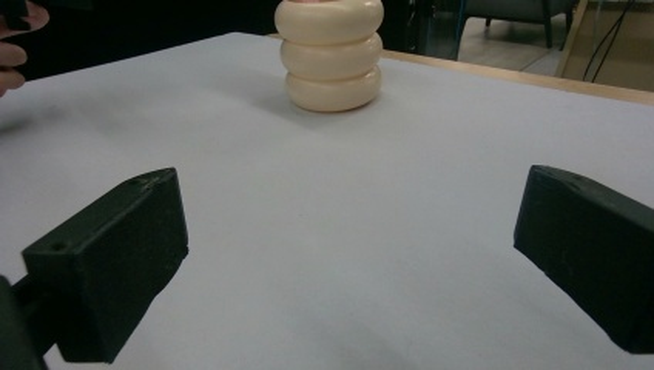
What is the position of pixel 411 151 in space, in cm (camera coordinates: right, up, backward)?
(6.8, 2.6, -26.8)

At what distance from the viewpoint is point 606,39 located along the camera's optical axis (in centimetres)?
115.6

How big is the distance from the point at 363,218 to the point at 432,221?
1.64 inches

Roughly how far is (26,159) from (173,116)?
13.2 centimetres

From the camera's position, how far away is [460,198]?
21.8cm

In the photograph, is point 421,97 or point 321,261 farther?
point 421,97

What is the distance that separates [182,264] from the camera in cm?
18.7

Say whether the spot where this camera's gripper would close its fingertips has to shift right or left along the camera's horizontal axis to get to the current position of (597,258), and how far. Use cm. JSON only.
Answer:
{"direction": "right", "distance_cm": 3.8}

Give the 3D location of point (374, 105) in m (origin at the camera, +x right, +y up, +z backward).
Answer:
(0.049, 0.082, -0.349)

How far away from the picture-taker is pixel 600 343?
137mm

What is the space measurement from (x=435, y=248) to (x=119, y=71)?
53.8 centimetres

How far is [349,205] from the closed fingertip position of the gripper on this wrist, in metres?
0.11

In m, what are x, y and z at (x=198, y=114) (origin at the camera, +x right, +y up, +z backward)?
(-0.137, 0.075, -0.358)

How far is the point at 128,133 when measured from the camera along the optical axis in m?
0.33

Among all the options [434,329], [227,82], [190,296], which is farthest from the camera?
[227,82]

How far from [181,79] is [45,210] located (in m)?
0.28

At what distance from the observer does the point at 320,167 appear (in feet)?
0.85

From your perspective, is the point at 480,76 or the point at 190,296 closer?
the point at 190,296

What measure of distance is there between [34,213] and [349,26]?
28.1 centimetres

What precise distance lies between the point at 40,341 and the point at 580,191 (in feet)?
0.32

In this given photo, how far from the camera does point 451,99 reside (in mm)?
347

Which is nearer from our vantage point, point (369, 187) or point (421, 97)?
point (369, 187)

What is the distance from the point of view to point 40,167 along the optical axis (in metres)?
0.29

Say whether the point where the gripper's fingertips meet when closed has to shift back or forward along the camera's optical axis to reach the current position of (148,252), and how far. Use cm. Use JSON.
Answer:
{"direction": "back", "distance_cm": 3.8}

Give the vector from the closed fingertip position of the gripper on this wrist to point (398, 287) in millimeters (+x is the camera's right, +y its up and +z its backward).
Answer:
(27, -44, -53)

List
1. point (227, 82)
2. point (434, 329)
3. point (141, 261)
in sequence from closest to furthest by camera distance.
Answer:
point (141, 261) → point (434, 329) → point (227, 82)

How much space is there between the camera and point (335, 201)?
0.22 m
